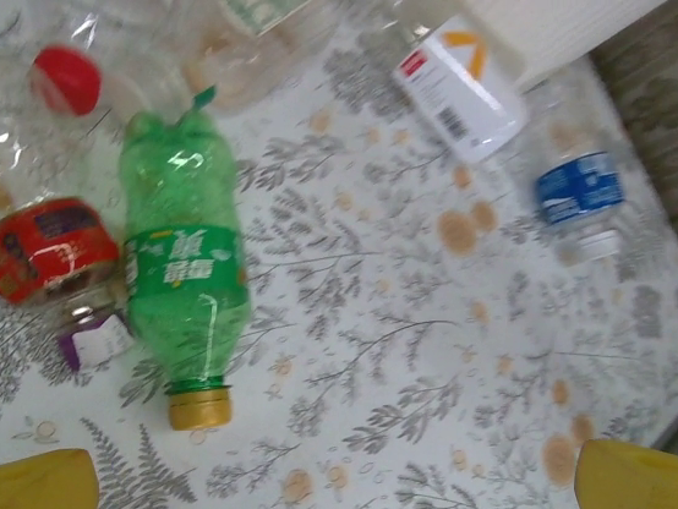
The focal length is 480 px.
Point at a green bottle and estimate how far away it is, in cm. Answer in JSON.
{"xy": [181, 263], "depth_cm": 21.7}
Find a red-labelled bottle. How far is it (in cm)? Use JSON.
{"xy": [48, 252], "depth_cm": 20.0}
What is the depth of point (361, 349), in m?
0.32
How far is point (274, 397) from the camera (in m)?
0.28
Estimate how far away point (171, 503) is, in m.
0.24
